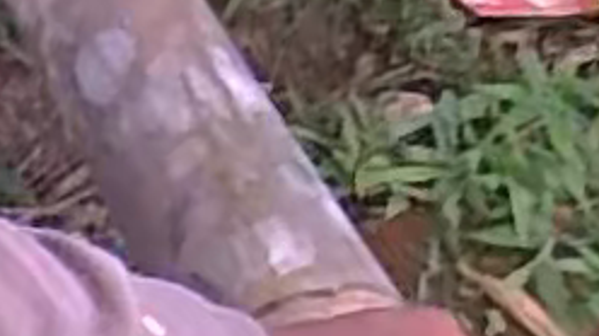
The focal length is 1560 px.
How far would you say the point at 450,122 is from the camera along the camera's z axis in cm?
75.7

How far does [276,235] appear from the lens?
1.756 feet

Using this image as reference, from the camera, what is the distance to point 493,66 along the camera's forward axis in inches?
30.69

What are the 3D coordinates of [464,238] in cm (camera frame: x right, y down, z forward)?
(7.6, 3.2, 72.0)

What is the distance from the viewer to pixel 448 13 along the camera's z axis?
2.643ft

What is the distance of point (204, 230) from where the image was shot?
1.775ft

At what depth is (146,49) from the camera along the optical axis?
601 mm

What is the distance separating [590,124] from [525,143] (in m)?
0.037

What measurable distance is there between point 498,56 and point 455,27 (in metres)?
0.029

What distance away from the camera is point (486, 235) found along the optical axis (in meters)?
0.719

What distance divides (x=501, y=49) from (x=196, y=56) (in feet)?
0.816

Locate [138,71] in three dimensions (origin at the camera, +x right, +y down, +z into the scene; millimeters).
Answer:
(-61, -37, 596)

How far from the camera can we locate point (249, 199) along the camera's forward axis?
54.6 cm

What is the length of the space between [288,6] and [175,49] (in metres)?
0.218

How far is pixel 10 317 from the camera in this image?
0.381 metres

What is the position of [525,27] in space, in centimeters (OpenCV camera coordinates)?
(11.8, -7.3, 81.6)

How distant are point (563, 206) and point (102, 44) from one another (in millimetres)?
246
